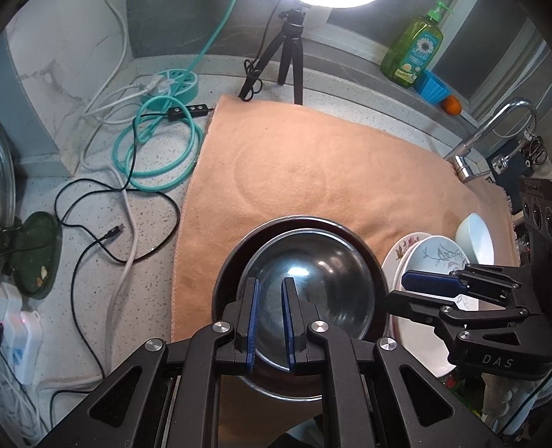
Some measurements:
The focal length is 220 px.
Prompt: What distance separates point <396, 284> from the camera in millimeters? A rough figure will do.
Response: 200 mm

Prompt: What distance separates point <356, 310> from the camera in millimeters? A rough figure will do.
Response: 158 mm

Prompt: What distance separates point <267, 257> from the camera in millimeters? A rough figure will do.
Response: 156 mm

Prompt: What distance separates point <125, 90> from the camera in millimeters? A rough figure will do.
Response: 317 mm

